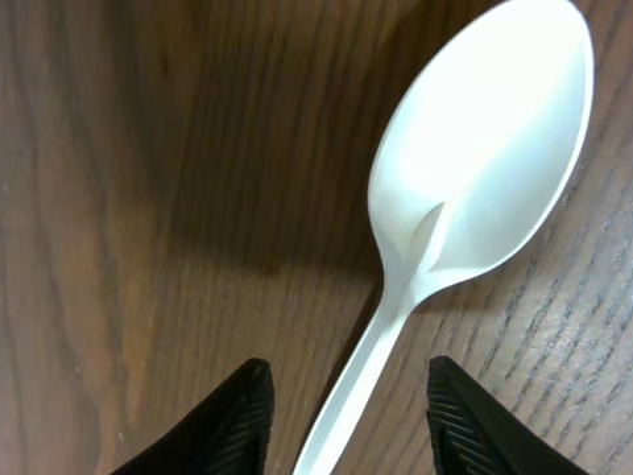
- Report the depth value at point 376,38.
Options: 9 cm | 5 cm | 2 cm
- 9 cm
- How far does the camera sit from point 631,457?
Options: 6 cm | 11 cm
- 11 cm
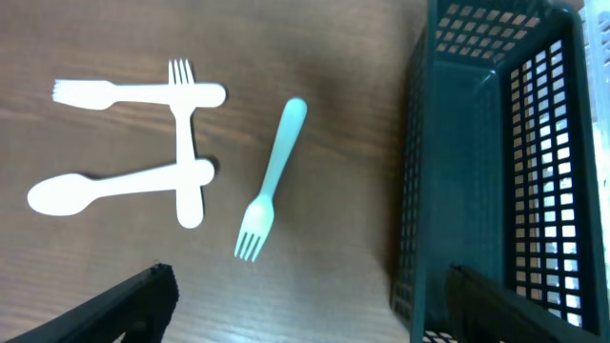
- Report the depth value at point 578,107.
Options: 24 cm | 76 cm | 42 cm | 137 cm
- 24 cm
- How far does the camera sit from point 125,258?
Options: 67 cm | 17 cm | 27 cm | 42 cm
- 27 cm
